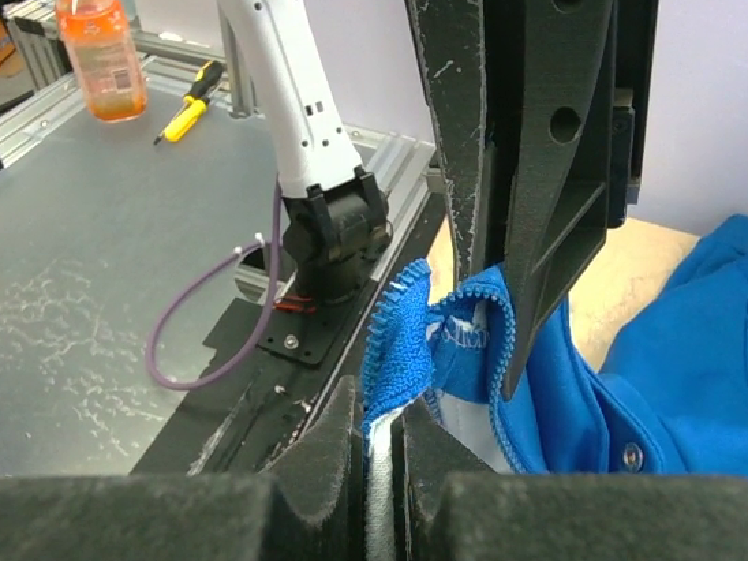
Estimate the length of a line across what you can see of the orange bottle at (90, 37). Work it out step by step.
True size ≈ 9.4 cm
Opposite edges: (66, 46), (129, 25)
Apparent size = √((129 - 66)² + (46 - 25)²) = 66 px
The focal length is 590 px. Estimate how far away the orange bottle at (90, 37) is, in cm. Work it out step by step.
Depth = focal length · true size / apparent size = 590 · 9.4 / 66 = 84.0 cm
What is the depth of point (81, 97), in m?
0.977
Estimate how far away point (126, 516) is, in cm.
3.9
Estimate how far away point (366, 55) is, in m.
0.773
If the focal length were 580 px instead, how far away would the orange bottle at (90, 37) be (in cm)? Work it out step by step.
Depth = focal length · true size / apparent size = 580 · 9.4 / 66 = 82.6 cm
